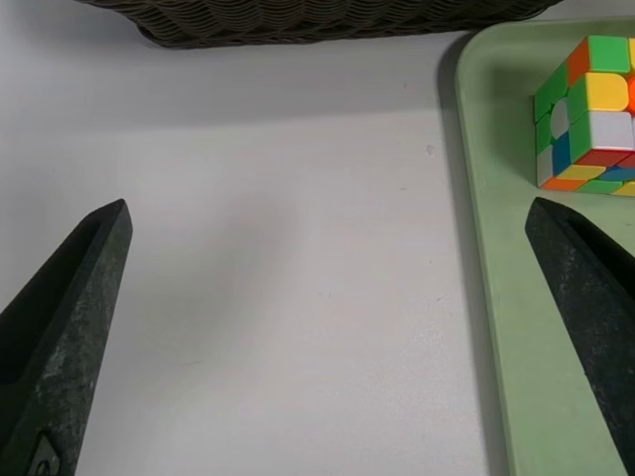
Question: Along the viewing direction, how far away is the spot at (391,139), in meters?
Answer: 0.294 m

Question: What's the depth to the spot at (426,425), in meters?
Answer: 0.260 m

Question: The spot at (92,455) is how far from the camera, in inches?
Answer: 9.9 in

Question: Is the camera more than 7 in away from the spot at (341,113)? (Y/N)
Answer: Y

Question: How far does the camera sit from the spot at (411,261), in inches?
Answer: 11.0 in

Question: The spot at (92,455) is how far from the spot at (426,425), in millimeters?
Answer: 162 mm

